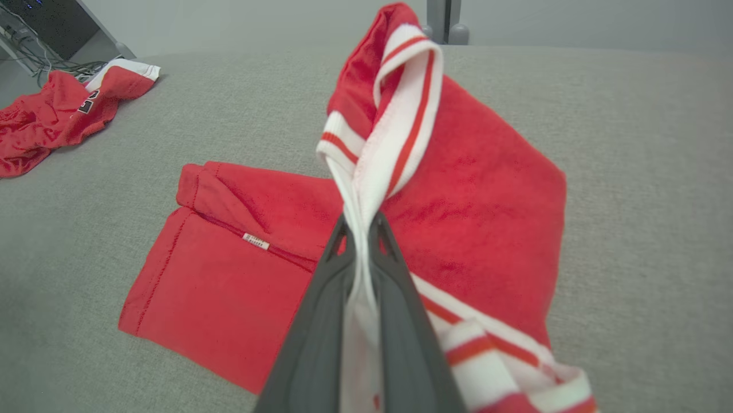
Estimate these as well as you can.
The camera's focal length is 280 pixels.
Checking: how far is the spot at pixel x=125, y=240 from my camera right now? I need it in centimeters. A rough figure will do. Approx. 24 cm
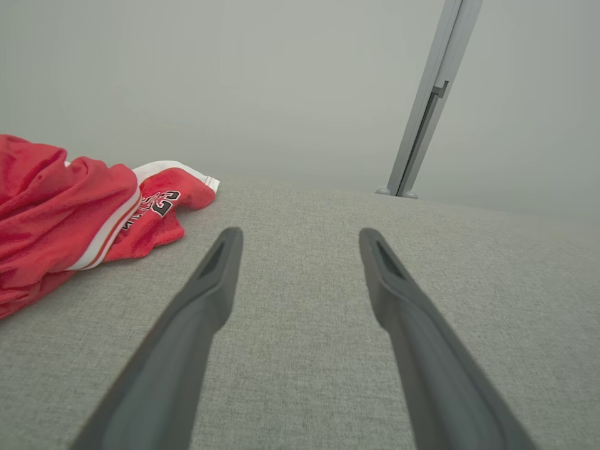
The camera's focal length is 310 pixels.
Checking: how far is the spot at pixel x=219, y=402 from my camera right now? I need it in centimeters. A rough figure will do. Approx. 18 cm
